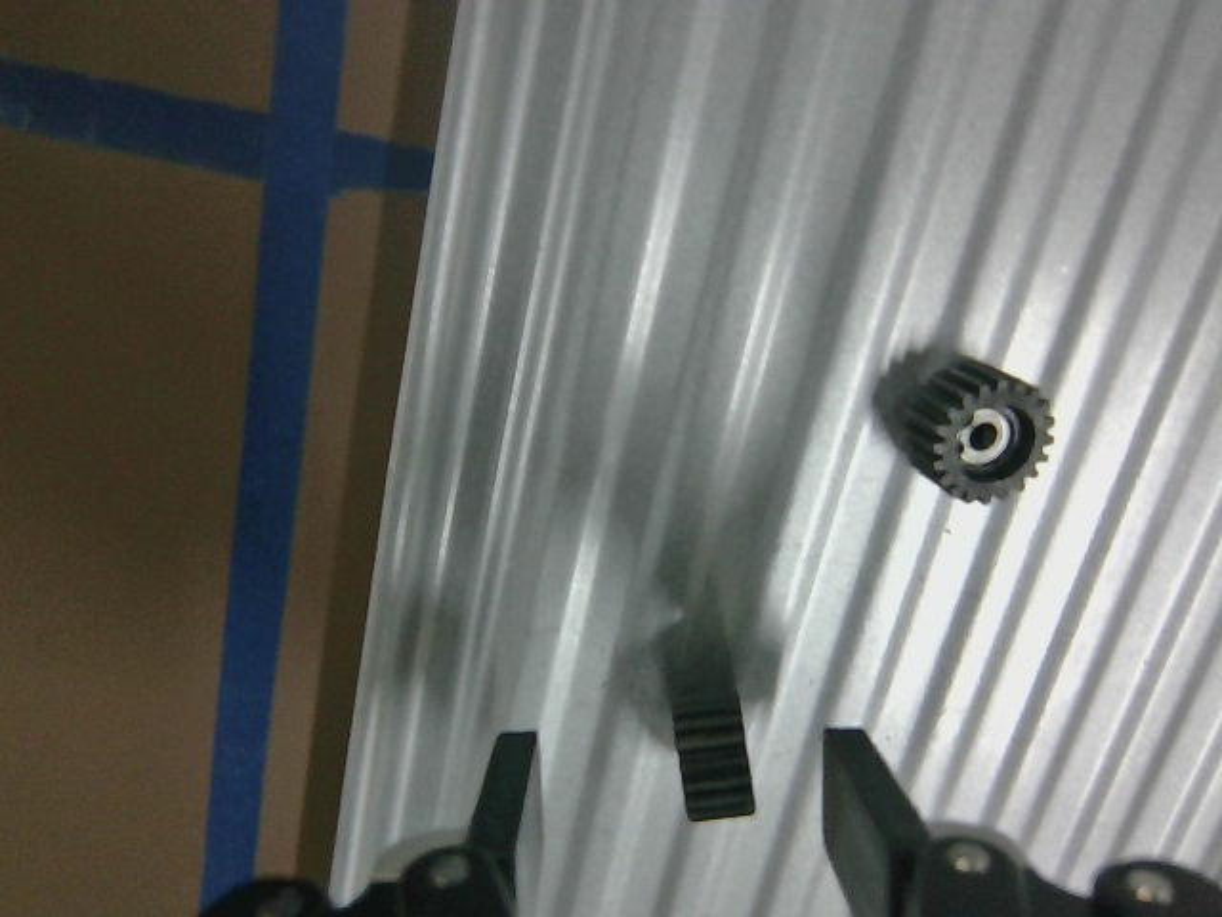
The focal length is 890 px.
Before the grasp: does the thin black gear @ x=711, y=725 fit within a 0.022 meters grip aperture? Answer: yes
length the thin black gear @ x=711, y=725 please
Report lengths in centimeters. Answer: 1.8 centimeters
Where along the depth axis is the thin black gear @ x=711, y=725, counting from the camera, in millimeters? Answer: 153 millimeters
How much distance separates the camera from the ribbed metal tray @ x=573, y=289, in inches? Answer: 5.6 inches
